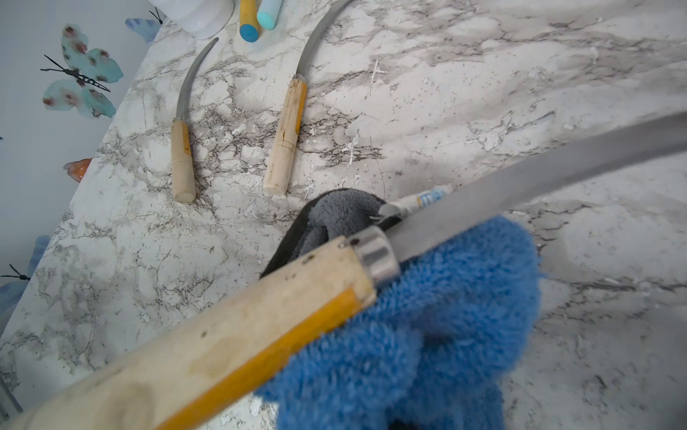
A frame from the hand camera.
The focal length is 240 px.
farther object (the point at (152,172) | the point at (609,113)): The point at (152,172)
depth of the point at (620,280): 15 centimeters
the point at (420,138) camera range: 22 centimeters
